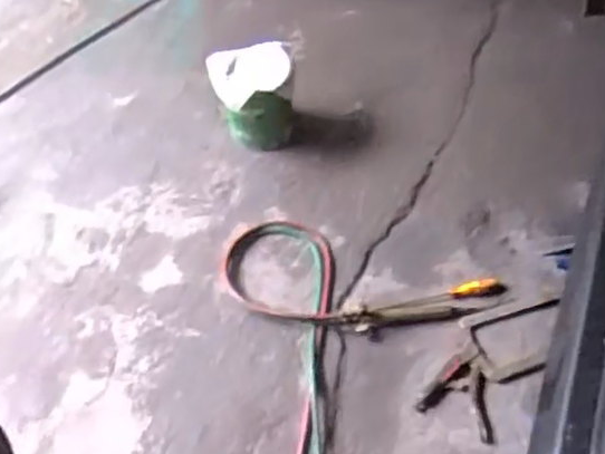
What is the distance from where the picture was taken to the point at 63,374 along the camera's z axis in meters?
1.463

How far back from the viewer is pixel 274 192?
1668 millimetres

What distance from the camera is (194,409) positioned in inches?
55.34

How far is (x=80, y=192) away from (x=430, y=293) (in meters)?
0.857

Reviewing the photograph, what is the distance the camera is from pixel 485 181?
5.622ft

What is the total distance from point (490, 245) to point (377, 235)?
0.832ft

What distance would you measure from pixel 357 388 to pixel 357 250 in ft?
1.157

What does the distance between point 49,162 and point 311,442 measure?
3.032ft

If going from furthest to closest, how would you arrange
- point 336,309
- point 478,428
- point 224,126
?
1. point 224,126
2. point 336,309
3. point 478,428

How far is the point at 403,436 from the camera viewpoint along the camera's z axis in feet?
4.407

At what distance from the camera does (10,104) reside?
1.795 meters

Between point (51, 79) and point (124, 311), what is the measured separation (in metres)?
0.673

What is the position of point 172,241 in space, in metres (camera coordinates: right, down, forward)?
(-0.287, 0.032, 1.593)

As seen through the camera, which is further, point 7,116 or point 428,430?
point 7,116

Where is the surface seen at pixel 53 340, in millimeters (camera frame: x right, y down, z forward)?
(-518, 237, 1501)

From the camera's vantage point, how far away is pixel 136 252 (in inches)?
62.67

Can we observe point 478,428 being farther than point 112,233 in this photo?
No

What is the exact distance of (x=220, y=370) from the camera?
4.726 ft

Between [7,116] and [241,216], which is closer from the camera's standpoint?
[241,216]

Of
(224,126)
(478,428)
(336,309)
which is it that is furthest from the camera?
(224,126)

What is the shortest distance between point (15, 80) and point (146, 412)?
0.996m

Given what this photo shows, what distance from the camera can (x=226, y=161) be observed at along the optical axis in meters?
1.697

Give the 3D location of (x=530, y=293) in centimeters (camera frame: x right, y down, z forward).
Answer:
(47.7, 14.0, 147.6)
